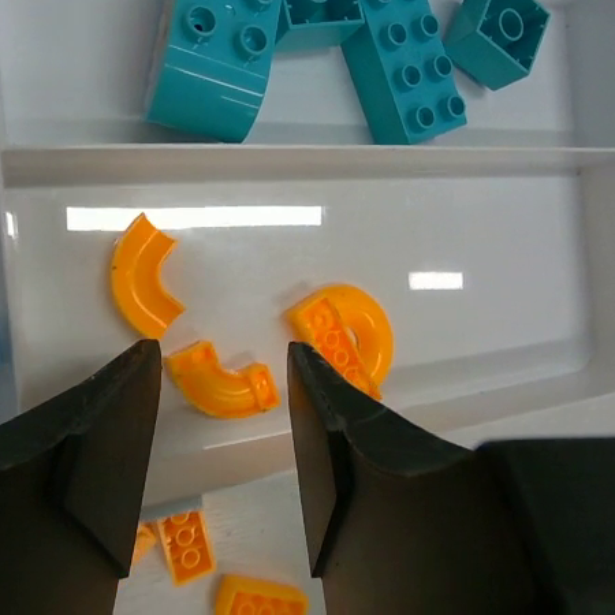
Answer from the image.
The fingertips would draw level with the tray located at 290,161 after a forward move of 7.2 centimetres.
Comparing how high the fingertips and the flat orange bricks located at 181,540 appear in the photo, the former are higher.
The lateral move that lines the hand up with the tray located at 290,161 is 1.9 centimetres to the right.
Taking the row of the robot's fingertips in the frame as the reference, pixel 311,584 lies below it.
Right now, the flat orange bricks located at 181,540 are 7.8 centimetres from the gripper tips.
